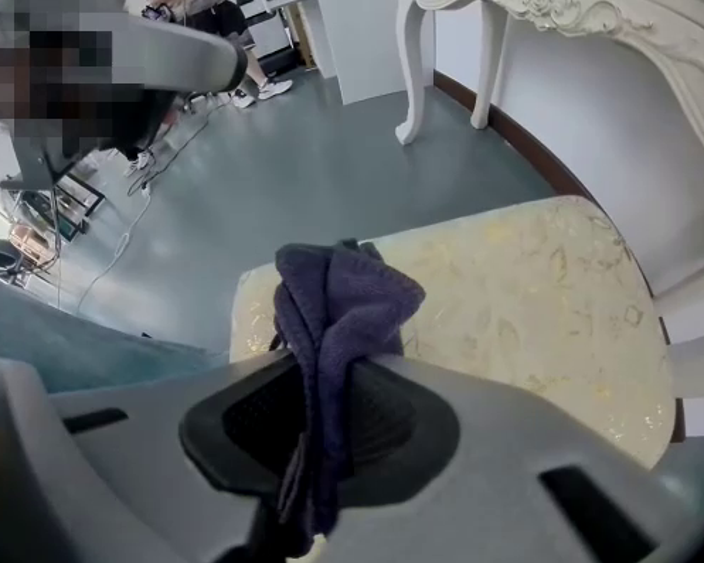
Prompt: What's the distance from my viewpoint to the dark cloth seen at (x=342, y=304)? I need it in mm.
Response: 105 millimetres

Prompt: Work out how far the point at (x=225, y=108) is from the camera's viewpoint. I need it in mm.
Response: 1349 millimetres

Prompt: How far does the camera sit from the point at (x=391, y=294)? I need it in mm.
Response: 105 millimetres

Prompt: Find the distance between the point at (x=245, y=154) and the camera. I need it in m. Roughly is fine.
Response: 0.94 metres

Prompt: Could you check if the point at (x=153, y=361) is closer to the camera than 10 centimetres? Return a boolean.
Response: false

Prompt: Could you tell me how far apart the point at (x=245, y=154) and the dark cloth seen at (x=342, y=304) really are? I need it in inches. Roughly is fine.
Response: 49 inches

